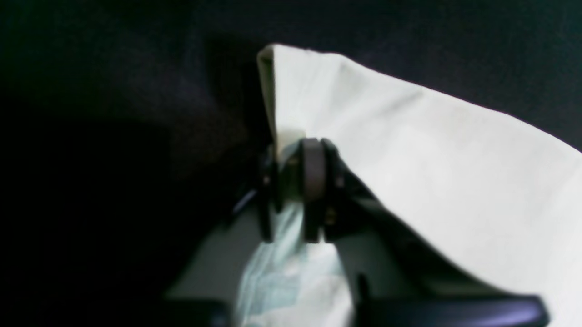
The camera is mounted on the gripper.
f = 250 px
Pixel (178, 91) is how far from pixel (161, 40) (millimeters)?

My estimate is 21 millimeters.

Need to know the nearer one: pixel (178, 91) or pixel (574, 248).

That would be pixel (178, 91).

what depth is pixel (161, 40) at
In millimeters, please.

The camera is 101 millimeters from pixel (161, 40).

